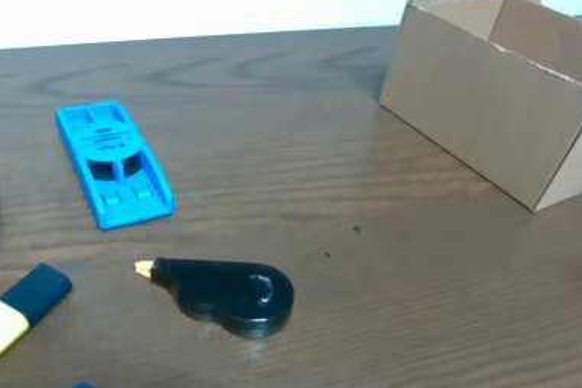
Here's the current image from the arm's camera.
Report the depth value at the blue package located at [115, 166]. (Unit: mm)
349
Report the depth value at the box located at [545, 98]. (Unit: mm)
346
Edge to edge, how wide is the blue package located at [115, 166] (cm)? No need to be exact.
5
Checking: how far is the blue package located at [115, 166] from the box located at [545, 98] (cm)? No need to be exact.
30
